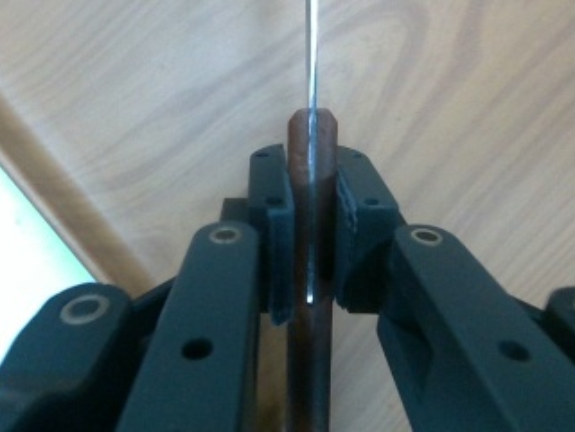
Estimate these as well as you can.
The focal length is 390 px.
Q: depth from camera for the spot at (335, 58)
A) 67 mm B) 114 mm
A: B
Q: Determine the distance from the spot at (211, 254) to the brown handle seen at (313, 135).
A) 60 mm B) 38 mm C) 15 mm D) 24 mm
A: B
Q: how far away is the spot at (247, 233) from the spot at (502, 362)
A) 67 mm B) 94 mm C) 134 mm D) 47 mm
A: D
